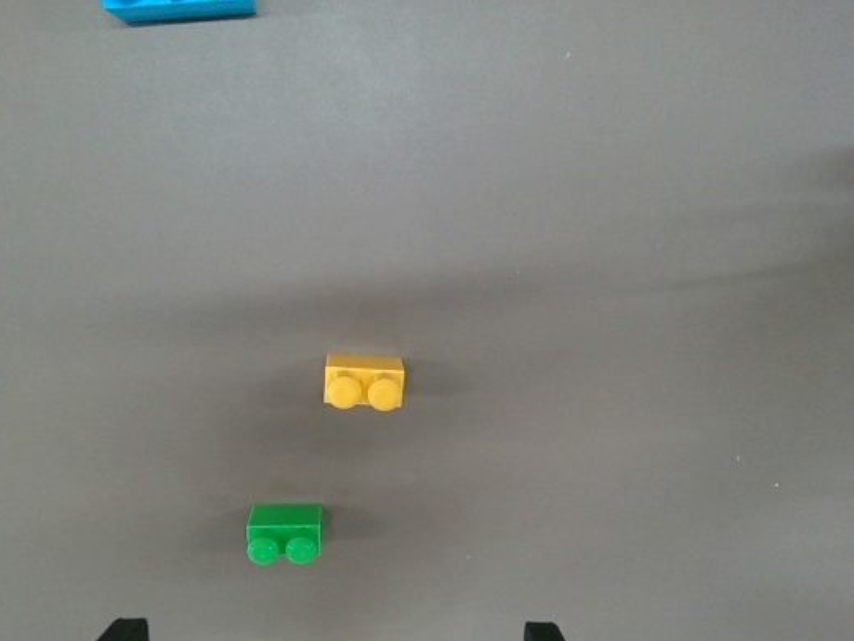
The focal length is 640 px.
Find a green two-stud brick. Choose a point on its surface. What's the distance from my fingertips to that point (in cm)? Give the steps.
Where the fingertips would meet: pixel (339, 637), depth: about 16.4 cm
Green two-stud brick: pixel (281, 530), depth: about 54.6 cm
Ahead = object depth - fingertip depth = 54.6 - 16.4 = 38.2 cm
Right of the fingertips: about -7.3 cm
Down from the fingertips: about 5.2 cm
Straight-line distance = sqrt(ahead^2 + right^2 + down^2) = sqrt(38.2^2 + (-7.3)^2 + 5.2^2) = 39.2 cm
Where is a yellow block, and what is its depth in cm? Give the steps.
Location: (358, 380)
Edge pixels: (326, 380), (403, 384)
Span in pixels = sqrt((403 - 326)^2 + (384 - 380)^2) = 77 px
True span: about 6.0 cm
Distance from the camera = focal length * true span / span in pixels = 640 * 6.0 / 77 = 49.9 cm
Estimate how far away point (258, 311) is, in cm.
51.9
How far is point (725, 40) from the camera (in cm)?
46.9
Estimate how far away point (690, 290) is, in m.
0.531
